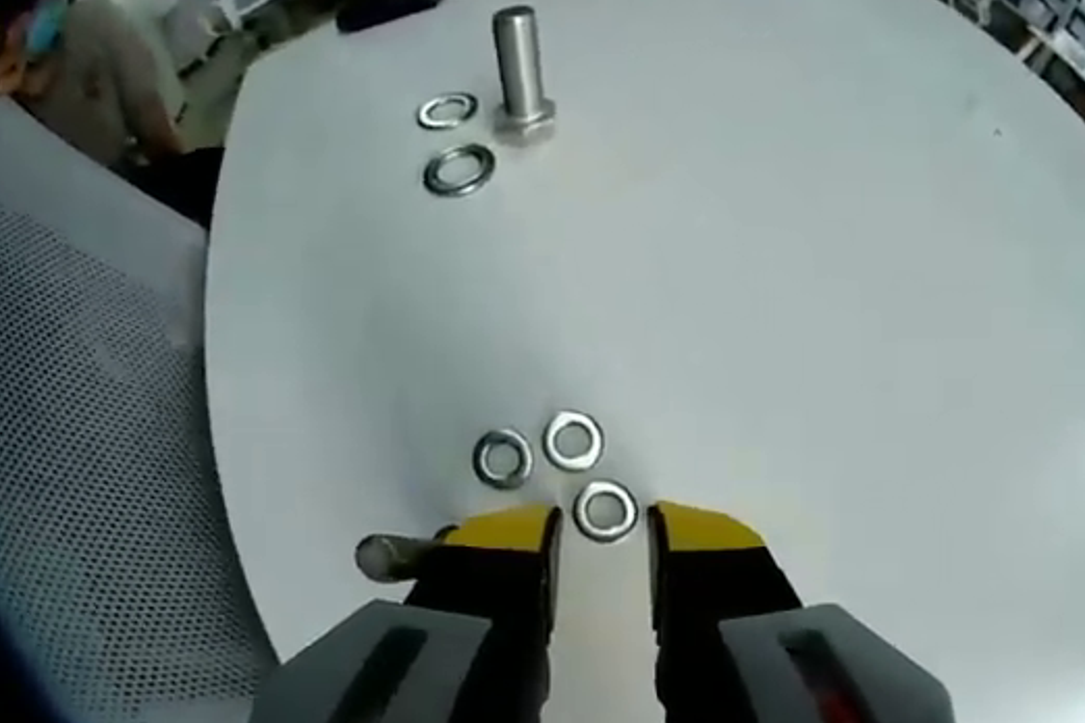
Q: Give your best guess for how wide the small washer seen at column 568, row 418 is. [m] Leave out the unit.
A: 0.018
Q: Checking: how far is the small washer seen at column 568, row 418 from my camera right now (m)? Leave out the unit.
A: 0.137
